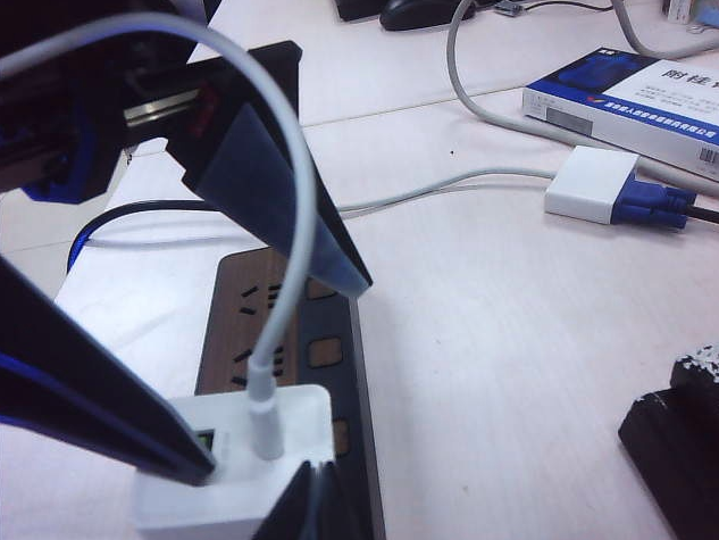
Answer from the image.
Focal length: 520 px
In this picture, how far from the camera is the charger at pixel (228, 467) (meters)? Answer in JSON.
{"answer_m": 0.113}
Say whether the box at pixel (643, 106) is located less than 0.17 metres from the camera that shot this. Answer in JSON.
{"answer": false}
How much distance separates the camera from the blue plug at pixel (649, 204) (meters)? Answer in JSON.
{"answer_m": 0.289}
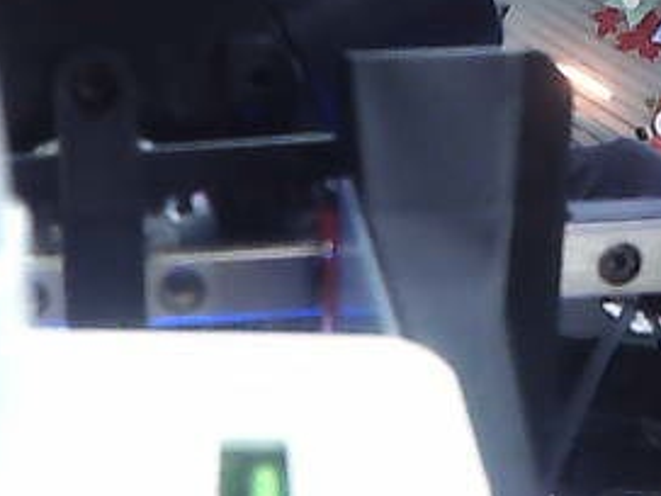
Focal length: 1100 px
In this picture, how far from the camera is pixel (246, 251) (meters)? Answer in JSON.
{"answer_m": 0.153}
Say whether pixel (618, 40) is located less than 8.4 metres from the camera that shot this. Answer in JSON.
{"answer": true}
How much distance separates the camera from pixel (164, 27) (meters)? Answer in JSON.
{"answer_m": 0.156}
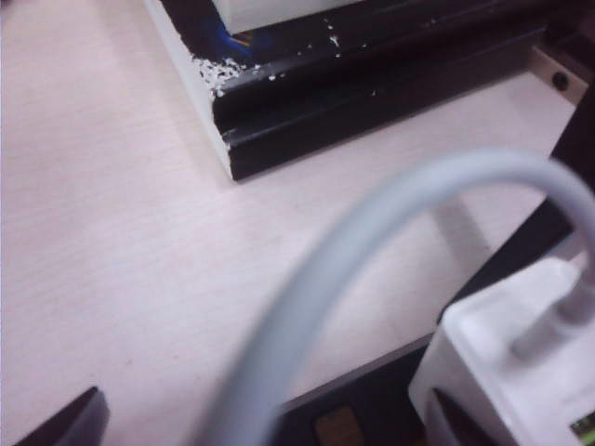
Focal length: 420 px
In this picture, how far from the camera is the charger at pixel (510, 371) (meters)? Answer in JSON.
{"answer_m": 0.082}
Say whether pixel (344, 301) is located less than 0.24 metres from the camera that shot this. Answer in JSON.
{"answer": true}
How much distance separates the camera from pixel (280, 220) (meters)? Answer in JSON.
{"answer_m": 0.198}
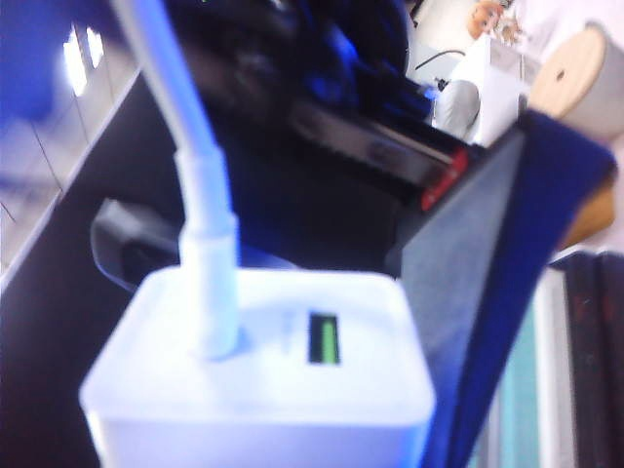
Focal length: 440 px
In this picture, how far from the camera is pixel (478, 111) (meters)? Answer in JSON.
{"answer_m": 0.544}
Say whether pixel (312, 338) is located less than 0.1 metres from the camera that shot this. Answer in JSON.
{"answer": true}
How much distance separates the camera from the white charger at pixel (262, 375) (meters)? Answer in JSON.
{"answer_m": 0.061}
